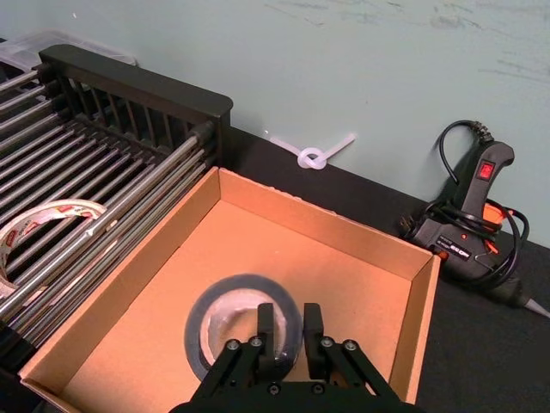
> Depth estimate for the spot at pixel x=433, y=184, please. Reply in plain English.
The spot at pixel x=433, y=184 sits about 12.8 inches away.
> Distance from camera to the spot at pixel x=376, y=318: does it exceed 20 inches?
no
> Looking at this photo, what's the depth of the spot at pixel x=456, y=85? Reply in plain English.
Its depth is about 10.3 inches.
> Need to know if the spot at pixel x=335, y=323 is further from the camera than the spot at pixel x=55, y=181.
no
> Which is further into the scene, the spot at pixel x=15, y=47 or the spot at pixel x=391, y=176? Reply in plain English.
It would be the spot at pixel x=15, y=47.
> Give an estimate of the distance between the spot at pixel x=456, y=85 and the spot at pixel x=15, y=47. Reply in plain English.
Straight line: 20.0 inches.
